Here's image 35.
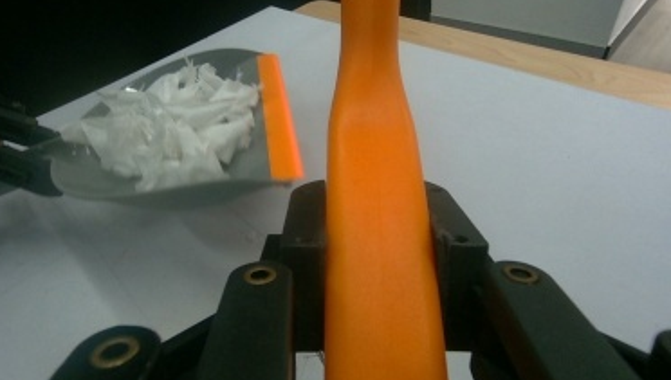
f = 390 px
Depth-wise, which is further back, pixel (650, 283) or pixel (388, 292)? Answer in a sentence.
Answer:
From the camera's viewpoint, the farther of pixel (650, 283) and pixel (388, 292) is pixel (650, 283).
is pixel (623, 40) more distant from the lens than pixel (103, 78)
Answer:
yes
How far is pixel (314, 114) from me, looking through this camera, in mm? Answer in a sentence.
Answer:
The camera sees pixel (314, 114) at a depth of 386 mm.
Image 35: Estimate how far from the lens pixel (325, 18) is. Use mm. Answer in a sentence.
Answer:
Pixel (325, 18) is at a depth of 597 mm.
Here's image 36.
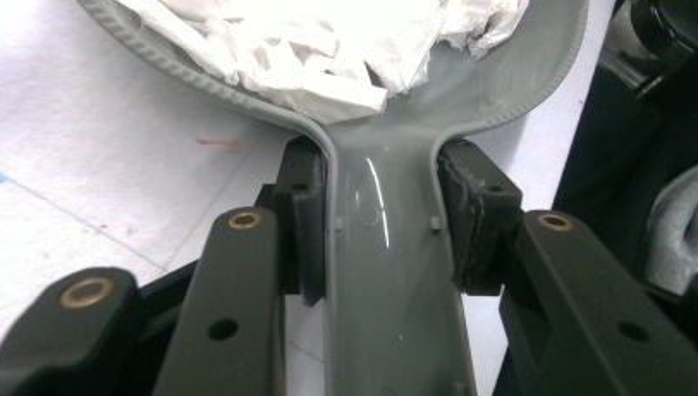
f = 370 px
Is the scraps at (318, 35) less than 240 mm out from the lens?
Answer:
yes
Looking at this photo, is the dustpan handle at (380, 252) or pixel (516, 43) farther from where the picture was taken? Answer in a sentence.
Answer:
From the camera's viewpoint, the farther of the dustpan handle at (380, 252) and pixel (516, 43) is pixel (516, 43).
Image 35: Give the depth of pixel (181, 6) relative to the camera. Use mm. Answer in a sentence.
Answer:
Along the camera's viewing axis, pixel (181, 6) is 536 mm out.
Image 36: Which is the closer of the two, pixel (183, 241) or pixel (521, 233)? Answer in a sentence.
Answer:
Comparing how far pixel (183, 241) and pixel (521, 233) are from the camera, the nearer is pixel (521, 233).
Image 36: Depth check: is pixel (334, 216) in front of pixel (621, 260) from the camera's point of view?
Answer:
yes
